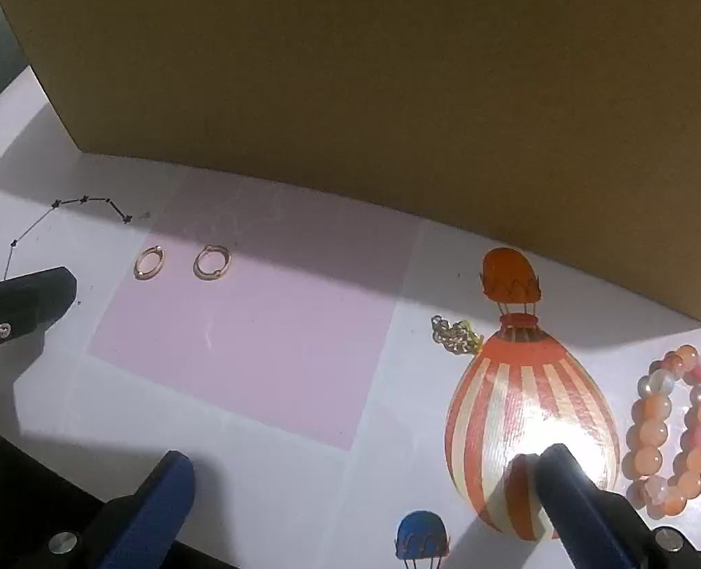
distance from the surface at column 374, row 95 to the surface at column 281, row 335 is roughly seven centimetres
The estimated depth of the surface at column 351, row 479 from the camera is ten centimetres.
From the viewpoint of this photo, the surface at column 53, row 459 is ten centimetres away.
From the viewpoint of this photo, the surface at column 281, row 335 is twelve centimetres away.
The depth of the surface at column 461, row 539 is ten centimetres.
